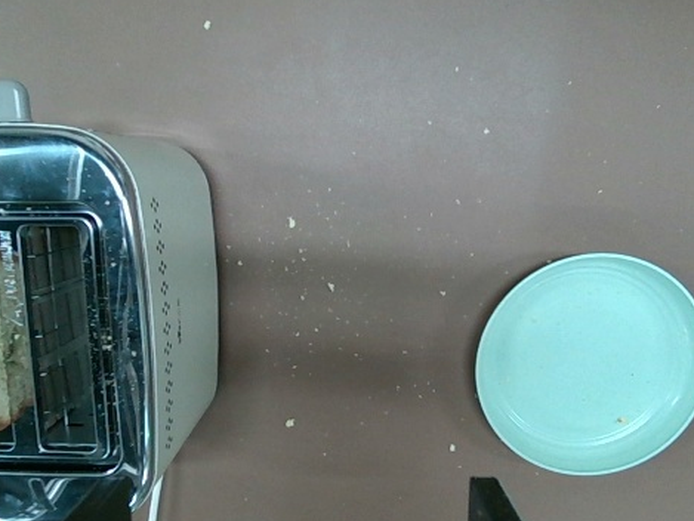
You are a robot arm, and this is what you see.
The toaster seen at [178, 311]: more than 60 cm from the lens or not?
No
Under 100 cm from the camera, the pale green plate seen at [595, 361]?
Yes
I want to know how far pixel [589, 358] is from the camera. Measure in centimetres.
50.4 cm
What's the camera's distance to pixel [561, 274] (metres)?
0.489 m
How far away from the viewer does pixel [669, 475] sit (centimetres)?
52.5 cm
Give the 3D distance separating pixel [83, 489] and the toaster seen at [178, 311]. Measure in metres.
0.123 m
